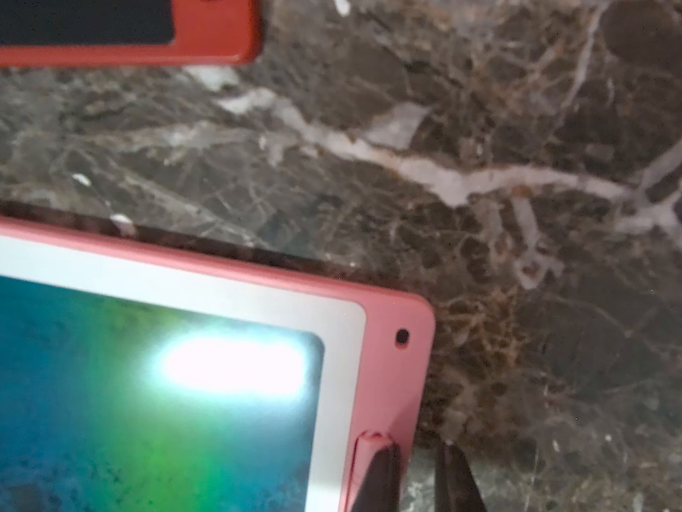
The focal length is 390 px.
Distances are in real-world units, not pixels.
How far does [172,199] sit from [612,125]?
98mm

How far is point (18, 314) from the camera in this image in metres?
0.105

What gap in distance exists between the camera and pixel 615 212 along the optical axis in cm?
7.7

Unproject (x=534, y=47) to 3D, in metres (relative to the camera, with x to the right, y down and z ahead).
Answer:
(0.040, -0.040, 0.073)

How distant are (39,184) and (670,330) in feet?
0.489

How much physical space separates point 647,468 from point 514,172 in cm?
8.1

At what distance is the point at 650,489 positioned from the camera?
91mm

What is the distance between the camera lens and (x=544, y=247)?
82 millimetres

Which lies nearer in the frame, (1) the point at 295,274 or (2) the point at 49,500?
(1) the point at 295,274

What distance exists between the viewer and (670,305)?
7.9cm

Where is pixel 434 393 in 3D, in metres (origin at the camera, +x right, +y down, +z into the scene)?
(0.024, 0.032, 0.096)

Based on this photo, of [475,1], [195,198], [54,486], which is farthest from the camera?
[54,486]

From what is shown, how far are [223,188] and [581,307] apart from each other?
86 mm

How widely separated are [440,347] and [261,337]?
0.042 m

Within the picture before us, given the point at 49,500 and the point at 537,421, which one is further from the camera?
the point at 49,500

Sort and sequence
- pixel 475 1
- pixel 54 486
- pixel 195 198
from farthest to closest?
pixel 54 486
pixel 195 198
pixel 475 1

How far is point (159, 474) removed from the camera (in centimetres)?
11.0

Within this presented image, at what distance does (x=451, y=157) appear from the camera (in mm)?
82

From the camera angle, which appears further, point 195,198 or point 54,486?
point 54,486

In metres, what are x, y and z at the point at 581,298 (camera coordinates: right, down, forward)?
(0.056, 0.009, 0.083)

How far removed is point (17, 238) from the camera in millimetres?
100

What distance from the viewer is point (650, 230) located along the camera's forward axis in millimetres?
76
